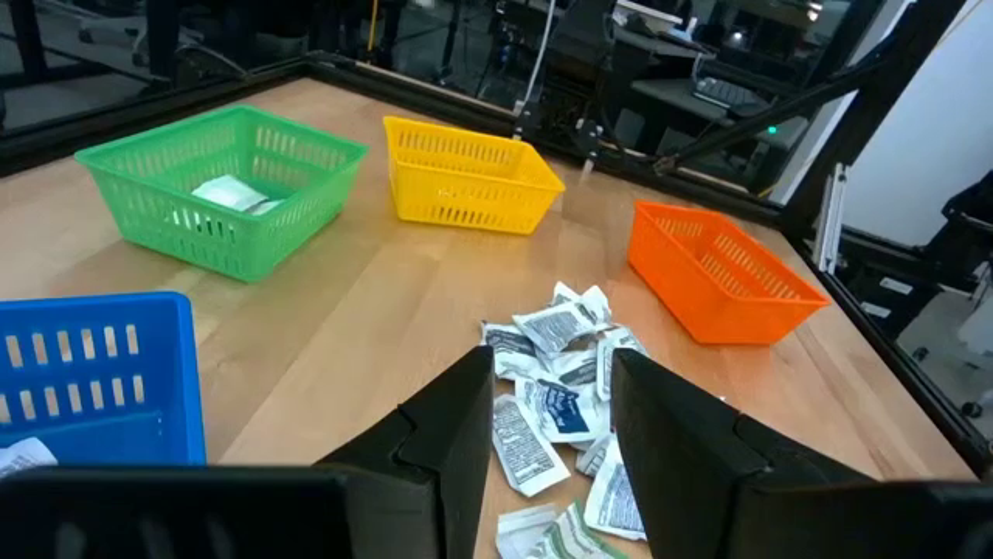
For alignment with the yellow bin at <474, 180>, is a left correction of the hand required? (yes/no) Yes
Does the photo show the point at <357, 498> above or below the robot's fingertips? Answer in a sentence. In the photo, the point at <357, 498> is below the robot's fingertips.
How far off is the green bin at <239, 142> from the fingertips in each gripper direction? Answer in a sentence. 0.220m left, 0.027m up and 0.315m forward to get there.
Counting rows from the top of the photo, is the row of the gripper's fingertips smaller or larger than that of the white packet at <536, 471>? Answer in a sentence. The row number is smaller for the gripper's fingertips.
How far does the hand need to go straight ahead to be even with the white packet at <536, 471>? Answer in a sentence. The white packet at <536, 471> is 0.101m ahead.
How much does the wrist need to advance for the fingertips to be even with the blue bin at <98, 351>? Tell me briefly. 0.079m or so.
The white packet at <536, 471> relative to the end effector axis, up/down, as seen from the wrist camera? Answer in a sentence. Jog 0.112m down.
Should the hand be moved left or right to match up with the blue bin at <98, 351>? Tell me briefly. Confirmed: left.
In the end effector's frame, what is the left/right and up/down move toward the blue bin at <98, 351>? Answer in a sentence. The in-plane displacement from the gripper axis to the blue bin at <98, 351> amounts to 0.170m left and 0.037m down.
